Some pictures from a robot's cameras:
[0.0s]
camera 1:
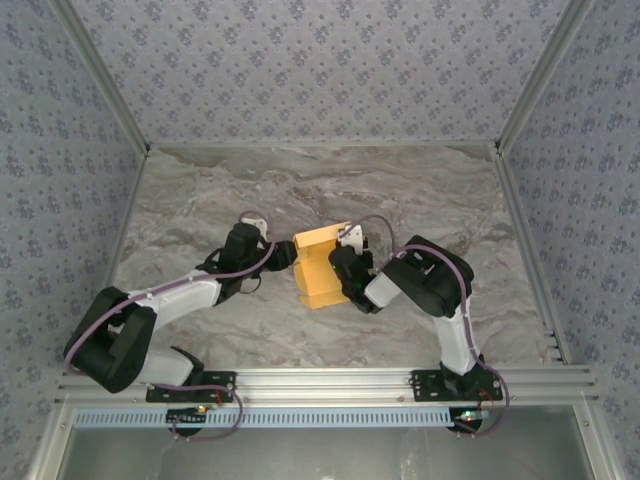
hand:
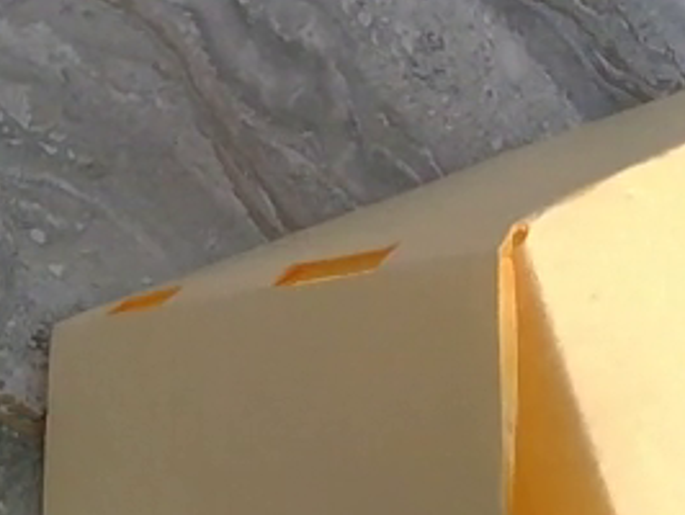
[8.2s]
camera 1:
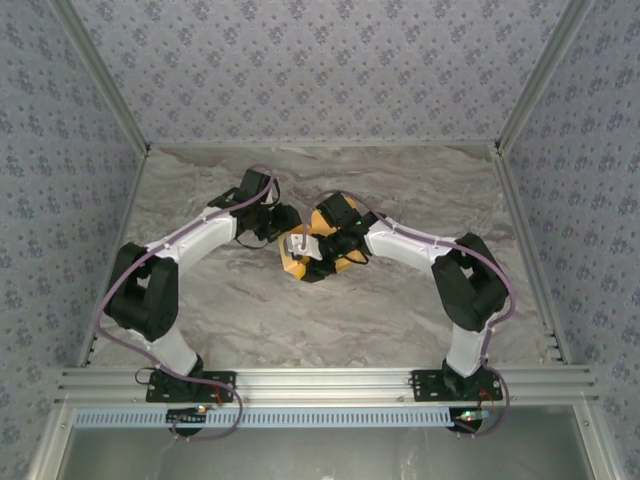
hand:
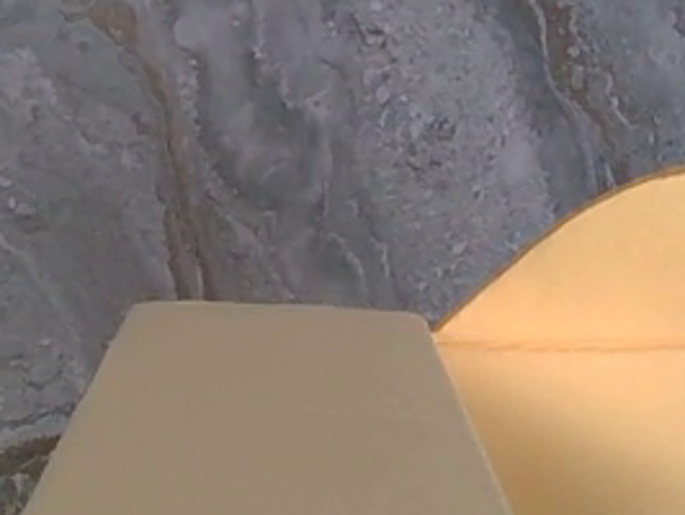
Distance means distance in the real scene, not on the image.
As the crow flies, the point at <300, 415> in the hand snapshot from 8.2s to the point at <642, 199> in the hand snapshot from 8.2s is 5.8 cm.
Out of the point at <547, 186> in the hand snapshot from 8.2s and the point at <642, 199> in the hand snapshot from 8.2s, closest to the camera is the point at <642, 199> in the hand snapshot from 8.2s.
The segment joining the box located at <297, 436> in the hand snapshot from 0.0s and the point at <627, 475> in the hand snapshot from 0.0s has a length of 3.6 cm.
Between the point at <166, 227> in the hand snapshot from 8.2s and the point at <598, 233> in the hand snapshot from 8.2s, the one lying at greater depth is the point at <166, 227> in the hand snapshot from 8.2s.
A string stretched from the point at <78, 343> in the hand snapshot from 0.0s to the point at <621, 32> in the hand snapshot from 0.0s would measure 20.2 cm.
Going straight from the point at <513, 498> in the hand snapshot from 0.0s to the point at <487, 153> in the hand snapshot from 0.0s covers 16.8 cm.
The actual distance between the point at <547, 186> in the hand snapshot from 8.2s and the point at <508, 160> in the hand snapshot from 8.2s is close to 1.7 cm.
